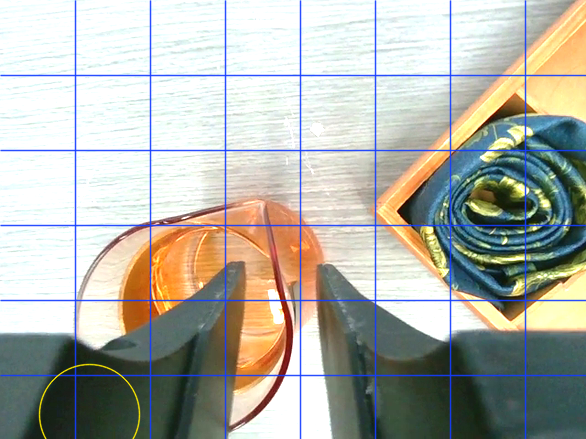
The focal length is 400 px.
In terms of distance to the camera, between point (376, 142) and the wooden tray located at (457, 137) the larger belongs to point (376, 142).
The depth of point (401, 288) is 243 millimeters.
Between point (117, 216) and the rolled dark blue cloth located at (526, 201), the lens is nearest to the rolled dark blue cloth located at (526, 201).
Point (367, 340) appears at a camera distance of 76 millimeters.
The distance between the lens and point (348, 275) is 245 millimeters.
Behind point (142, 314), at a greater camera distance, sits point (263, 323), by 95 millimeters.
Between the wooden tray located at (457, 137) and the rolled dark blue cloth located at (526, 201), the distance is 48 millimeters.
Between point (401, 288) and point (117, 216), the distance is 187 millimeters.
